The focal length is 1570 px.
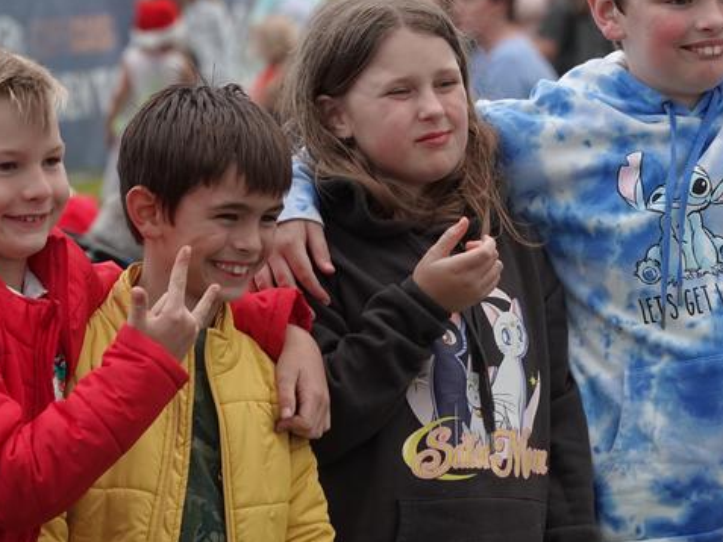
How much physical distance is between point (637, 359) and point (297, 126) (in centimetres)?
84

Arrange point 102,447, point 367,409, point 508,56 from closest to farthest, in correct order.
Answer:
point 102,447, point 367,409, point 508,56

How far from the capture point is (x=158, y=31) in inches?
451

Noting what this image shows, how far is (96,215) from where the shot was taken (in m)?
5.55

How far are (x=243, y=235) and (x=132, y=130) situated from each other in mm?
286

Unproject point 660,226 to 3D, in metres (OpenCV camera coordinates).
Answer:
(0.60, -0.09, 3.16)

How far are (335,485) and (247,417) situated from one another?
0.31 metres

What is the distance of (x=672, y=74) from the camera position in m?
3.19

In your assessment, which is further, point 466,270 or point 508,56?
point 508,56

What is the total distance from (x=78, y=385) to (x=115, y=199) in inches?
124

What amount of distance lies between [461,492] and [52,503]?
834 mm

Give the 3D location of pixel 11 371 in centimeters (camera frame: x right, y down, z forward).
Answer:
(-58, 17, 258)

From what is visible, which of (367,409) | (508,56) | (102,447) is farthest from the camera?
(508,56)

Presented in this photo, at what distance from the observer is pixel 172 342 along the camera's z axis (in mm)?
2541

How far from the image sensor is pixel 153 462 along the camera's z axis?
2710 millimetres

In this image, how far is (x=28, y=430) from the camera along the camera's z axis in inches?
98.3

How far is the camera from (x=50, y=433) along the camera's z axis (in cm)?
247

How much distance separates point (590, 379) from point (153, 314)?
1060 mm

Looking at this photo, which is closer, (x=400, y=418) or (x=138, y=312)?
(x=138, y=312)

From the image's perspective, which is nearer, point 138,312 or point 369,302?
point 138,312

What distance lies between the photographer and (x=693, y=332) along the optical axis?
3.12 meters

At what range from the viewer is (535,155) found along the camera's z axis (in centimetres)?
322

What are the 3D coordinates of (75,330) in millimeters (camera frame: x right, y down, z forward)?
(-497, 104, 2725)
